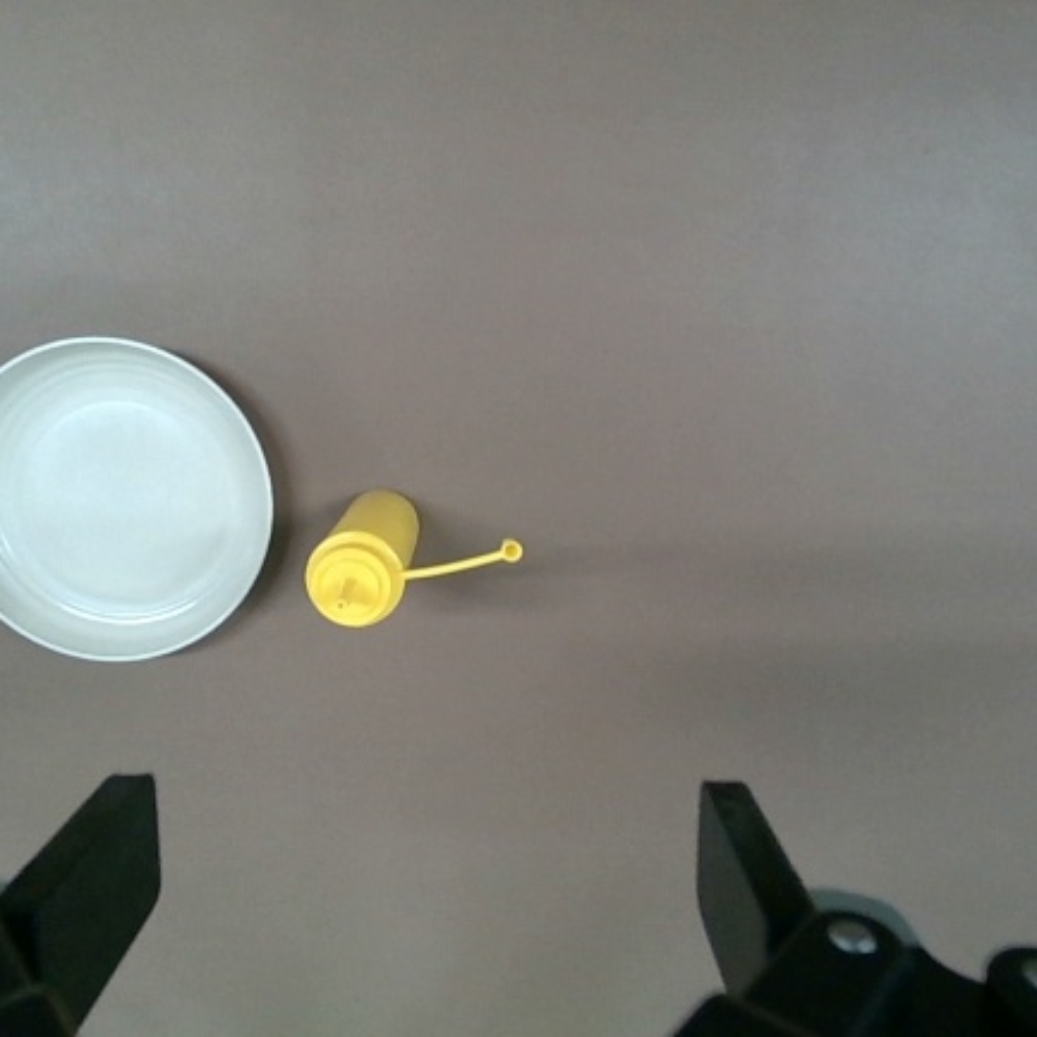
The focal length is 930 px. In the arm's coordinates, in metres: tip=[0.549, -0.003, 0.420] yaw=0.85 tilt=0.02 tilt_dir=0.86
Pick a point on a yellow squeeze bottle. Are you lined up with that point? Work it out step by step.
Yellow squeeze bottle: at (355, 571)
Going straight down, the gripper lands at: (456, 483)
Offset right in the image ≈ -0.047 m
Offset up in the image ≈ -0.020 m
Image right, in the arm's axes = (cos(yaw), sin(yaw)) = (cos(0.85), sin(0.85)) = (0.660, 0.751)
Image up, in the arm's axes = (-sin(yaw), cos(yaw)) = (-0.751, 0.660)
Move = offset right × image right + offset up × image up = -0.047 × (0.660, 0.751) + (-0.020) × (-0.751, 0.660) = (-0.016, -0.048) m
Goal = tip + move = (0.549, -0.003) + (-0.016, -0.048) = (0.533, -0.051) m
Length of the move = √((-0.016)² + (-0.048)²) = 0.051 m
Lined up (within 0.02 m)? 0.051 ≥ 0.02, so no
